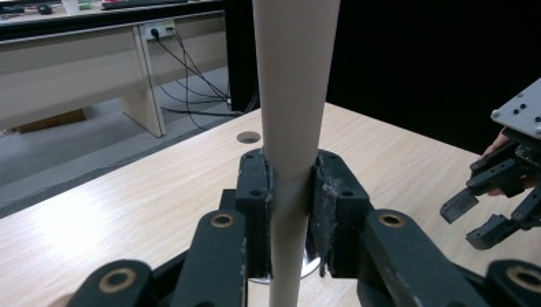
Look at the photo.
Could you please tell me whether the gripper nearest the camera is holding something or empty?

It is closed around a pale, rod-like object.

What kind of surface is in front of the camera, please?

A light wood-look tabletop.

need distance the spot at (25, 108) to the point at (292, 91)

1.520 m.

Check whether the distance from the camera to the spot at (2, 47) is below 2.3 m. True or false?

True.

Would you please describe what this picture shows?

A black robotic gripper holds a pale upright rod over a light wood-look table, with another gripper at the right and a desk with cables in the background.

I'm trying to tell which is farther from the camera, the spot at (211, 55) or the point at (292, 91).

The spot at (211, 55).

